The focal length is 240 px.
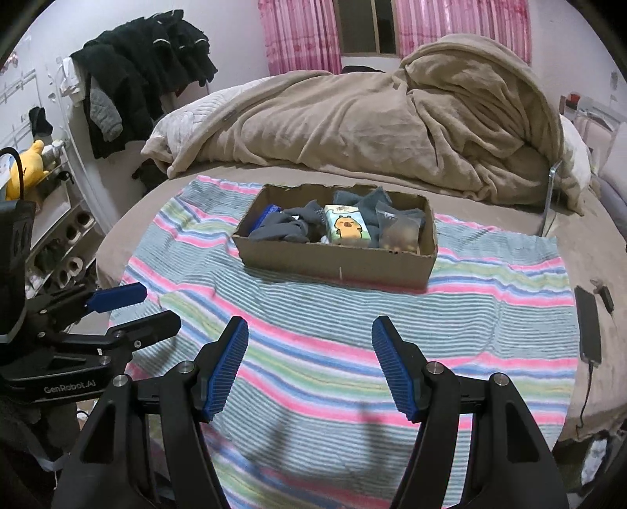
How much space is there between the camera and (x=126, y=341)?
0.10 metres

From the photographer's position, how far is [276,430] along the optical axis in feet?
0.59

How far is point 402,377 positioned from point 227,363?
0.224 feet

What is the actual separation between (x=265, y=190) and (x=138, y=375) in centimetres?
32.6

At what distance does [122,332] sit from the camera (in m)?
0.11

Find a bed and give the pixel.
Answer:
(568, 250)

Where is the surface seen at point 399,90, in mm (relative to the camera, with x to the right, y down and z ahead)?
(246, -457, 516)

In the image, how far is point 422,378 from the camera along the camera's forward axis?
7.1 centimetres

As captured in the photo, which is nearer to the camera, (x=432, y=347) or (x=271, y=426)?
(x=271, y=426)

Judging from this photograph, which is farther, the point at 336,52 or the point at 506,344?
the point at 336,52

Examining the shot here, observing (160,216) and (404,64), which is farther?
(404,64)

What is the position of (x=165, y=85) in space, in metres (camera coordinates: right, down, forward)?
(-0.931, -1.101, 1.047)

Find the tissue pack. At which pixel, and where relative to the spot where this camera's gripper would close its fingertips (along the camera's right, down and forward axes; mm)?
[348, 228], offset (44, -70, 153)

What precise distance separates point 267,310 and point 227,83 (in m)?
2.59

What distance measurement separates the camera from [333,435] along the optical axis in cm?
16.9

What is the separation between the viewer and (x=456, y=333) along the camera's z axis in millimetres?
230

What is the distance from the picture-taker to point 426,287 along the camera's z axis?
27.8cm

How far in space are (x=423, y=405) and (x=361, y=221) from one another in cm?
25.5

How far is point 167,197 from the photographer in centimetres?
59.8

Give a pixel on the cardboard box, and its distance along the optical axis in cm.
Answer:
(337, 266), 29.1 cm
